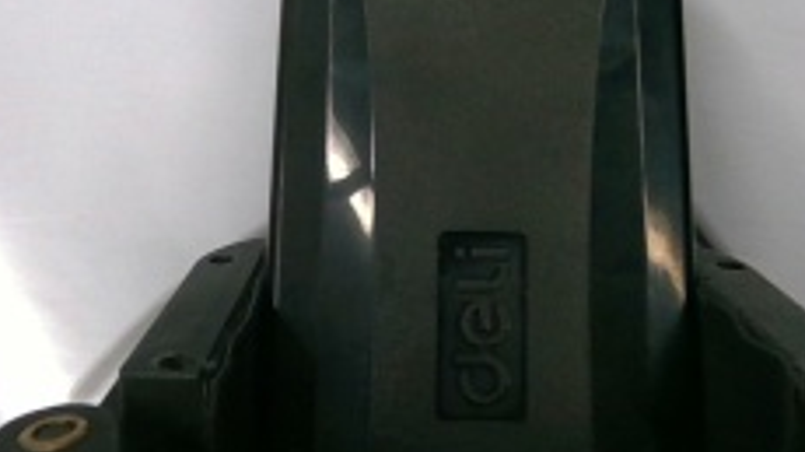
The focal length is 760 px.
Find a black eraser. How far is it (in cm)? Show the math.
Location: (484, 254)
Endpoints: (274, 243), (684, 243)
Span in the image = 684 - 274 = 410 px
Real span ≈ 4.2 cm
Depth = focal length · real span / span in the image = 760 · 4.2 / 410 = 7.8 cm
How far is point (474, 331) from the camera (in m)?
0.076
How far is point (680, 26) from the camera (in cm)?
8.2
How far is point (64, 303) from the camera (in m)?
0.118
